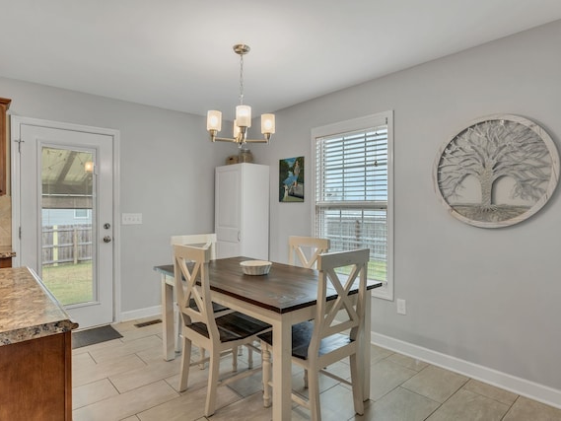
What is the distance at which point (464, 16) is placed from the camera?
2144 millimetres

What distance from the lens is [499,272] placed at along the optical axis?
2.44 metres

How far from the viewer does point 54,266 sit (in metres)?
3.42

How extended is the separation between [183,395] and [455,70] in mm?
3044

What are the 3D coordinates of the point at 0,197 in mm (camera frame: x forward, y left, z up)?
(3125, 2542, 117)

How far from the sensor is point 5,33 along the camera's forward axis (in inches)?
91.5

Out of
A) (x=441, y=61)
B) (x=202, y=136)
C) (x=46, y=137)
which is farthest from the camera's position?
(x=202, y=136)

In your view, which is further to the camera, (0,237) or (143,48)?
(0,237)

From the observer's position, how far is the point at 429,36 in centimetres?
239

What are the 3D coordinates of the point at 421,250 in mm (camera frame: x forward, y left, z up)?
(2860, -1156, -331)

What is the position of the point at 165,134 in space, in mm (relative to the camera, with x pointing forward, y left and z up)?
(4092, 1365, 898)

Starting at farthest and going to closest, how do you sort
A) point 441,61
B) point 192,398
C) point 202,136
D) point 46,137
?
point 202,136
point 46,137
point 441,61
point 192,398

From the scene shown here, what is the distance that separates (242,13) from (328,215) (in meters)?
2.12

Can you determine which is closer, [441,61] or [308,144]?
[441,61]

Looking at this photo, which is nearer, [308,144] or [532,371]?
[532,371]

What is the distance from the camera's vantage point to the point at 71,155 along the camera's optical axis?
137 inches

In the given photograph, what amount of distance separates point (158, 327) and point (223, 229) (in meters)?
1.34

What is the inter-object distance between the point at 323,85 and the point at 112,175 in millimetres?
2393

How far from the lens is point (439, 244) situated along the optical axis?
2.75 metres

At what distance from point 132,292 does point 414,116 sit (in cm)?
338

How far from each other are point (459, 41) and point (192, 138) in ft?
9.90

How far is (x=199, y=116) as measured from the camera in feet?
14.3

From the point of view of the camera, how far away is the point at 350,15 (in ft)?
6.99
